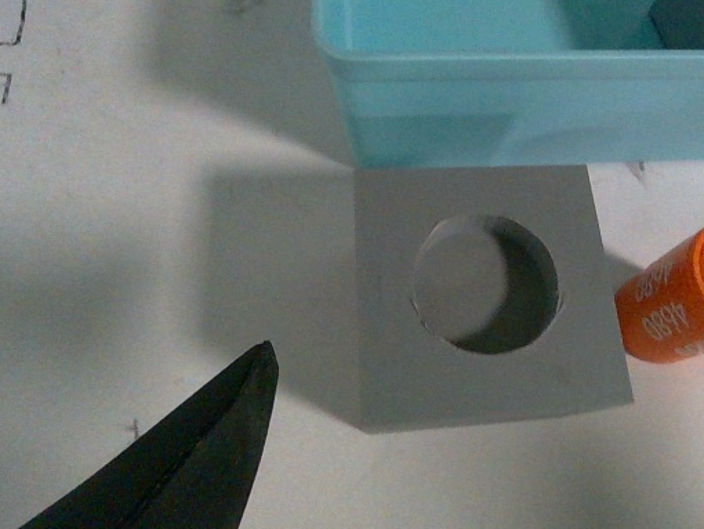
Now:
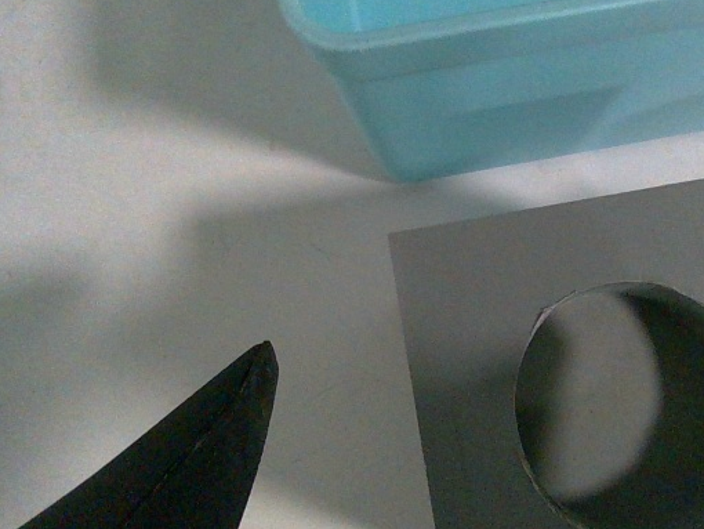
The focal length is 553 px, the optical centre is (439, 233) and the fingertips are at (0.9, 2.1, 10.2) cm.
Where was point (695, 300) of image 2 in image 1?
[527, 229]
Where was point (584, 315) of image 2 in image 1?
[466, 237]
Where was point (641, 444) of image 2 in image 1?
[490, 316]
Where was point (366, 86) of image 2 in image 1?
[353, 86]
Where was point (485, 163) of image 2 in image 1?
[425, 161]
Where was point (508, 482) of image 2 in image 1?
[404, 309]
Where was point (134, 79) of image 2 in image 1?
[180, 74]
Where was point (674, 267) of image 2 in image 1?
[518, 209]
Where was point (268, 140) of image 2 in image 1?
[274, 128]
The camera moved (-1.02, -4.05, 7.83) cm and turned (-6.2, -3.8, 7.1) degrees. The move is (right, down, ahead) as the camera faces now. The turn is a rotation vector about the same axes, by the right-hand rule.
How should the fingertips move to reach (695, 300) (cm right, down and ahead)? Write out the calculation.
In image 1: (527, 229)
Lens distortion: small
With the camera's turn undone = (527, 229) rotated by (6.2, 3.8, -7.1) degrees = (561, 155)
Parallax in y = 155 - 300 = -145 px
Pixels from centre = 155 - 233 = -78 px
Depth = (focal length * move down - pixels from centre * move ahead) / parallax = (553 * (-4.05) - (-78) * 7.83) / (-145) = (-2239.65 - (-610.74)) / (-145) = -1628.91 / (-145) = 11.2 cm
Right of the camera = (x - centre x) * depth / focal length = (695 - 439) * 11.2 / 553 = 5.2 cm
Down from the camera = (y - centre y) * depth / focal length = (300 - 233) * 11.2 / 553 = 1.4 cm
From the fingertips = (right, down, depth) - fingertips = (5.2, 1.4, 11.2) - (0.9, 2.1, 10.2) = (4.3, -0.7, 1.0) cm
Would closing now pinch that exact spot? maybe
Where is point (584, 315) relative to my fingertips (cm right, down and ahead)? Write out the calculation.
In image 1: (466, 237)
Lens distortion: small
With the camera's turn undone = (466, 237) rotated by (6.2, 3.8, -7.1) degrees = (500, 171)
Parallax in y = 171 - 315 = -144 px
Pixels from centre = 171 - 233 = -62 px
Depth = (focal length * move down - pixels from centre * move ahead) / parallax = (553 * (-4.05) - (-62) * 7.83) / (-144) = (-2239.65 - (-485.46)) / (-144) = -1754.19 / (-144) = 12.2 cm
Right of the camera = (x - centre x) * depth / focal length = (584 - 439) * 12.2 / 553 = 3.2 cm
Down from the camera = (y - centre y) * depth / focal length = (315 - 233) * 12.2 / 553 = 1.8 cm
From the fingertips = (right, down, depth) - fingertips = (3.2, 1.8, 12.2) - (0.9, 2.1, 10.2) = (2.3, -0.3, 2.0) cm
Would closing now pinch that exact spot? no
